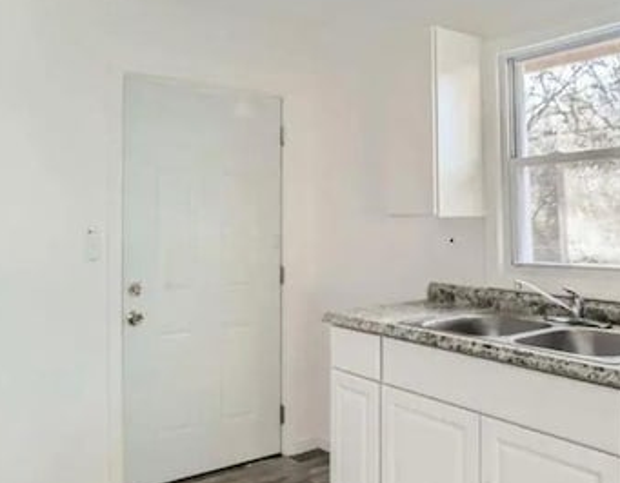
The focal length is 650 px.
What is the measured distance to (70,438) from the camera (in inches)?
117

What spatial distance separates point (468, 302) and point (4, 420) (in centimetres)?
204

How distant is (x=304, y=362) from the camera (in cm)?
369

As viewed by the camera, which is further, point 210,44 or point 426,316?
point 210,44

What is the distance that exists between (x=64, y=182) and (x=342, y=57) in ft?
5.25

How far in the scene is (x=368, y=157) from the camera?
340cm

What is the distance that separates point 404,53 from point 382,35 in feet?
1.59

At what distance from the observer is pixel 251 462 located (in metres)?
3.53

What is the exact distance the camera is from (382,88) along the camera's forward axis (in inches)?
114

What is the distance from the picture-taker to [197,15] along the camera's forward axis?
3.23 metres

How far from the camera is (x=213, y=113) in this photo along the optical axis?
3.32 m

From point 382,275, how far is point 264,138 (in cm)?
97

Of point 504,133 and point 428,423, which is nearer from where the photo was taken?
point 428,423

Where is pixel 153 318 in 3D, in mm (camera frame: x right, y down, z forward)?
(-755, 370, 3200)

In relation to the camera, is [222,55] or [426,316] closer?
[426,316]

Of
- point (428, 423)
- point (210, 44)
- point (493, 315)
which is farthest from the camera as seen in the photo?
point (210, 44)

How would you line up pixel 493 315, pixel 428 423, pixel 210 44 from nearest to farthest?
pixel 428 423 < pixel 493 315 < pixel 210 44

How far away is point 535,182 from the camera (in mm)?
2702

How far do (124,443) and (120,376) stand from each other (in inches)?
12.8

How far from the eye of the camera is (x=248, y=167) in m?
3.45

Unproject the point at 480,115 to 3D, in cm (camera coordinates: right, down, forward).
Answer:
(75, -56, 278)

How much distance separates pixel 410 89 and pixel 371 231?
0.89 meters

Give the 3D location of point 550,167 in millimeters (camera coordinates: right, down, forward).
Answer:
(1003, -309, 2641)
